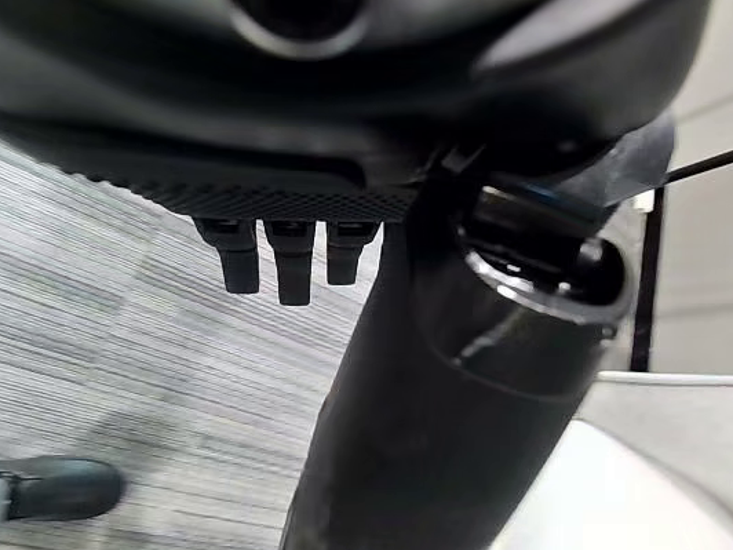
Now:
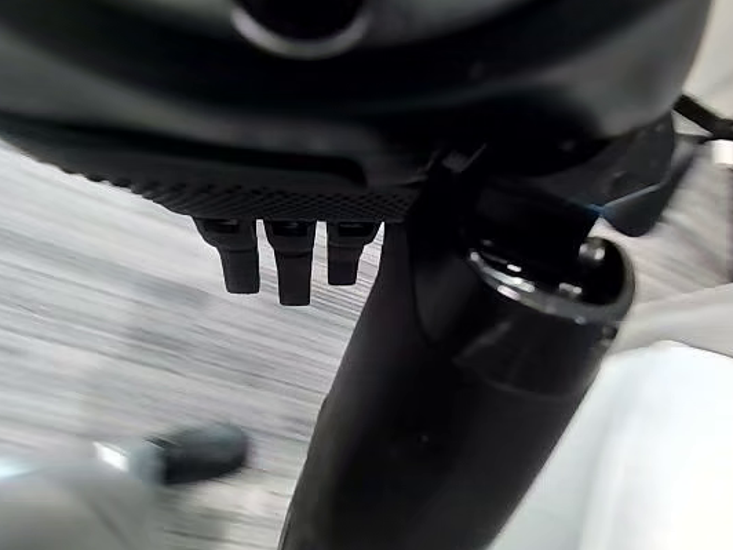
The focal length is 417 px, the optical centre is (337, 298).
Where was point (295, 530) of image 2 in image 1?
on the gripper
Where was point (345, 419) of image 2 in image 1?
on the gripper
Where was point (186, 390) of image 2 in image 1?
[92, 403]
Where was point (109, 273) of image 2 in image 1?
[11, 271]
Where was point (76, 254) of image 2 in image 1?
out of view
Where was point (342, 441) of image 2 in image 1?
on the gripper
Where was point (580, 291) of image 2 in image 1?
on the gripper
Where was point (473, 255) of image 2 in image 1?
on the gripper
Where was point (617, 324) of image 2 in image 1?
on the gripper
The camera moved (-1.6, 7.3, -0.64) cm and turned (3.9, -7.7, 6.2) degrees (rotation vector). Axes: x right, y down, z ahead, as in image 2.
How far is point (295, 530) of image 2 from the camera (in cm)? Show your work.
Same point in image 1: it moves with the camera, so can't triangulate
Estimated depth ≈ 10.5 cm
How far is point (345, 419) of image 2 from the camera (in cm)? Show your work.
Same point in image 1: it moves with the camera, so can't triangulate
Estimated depth ≈ 8.6 cm
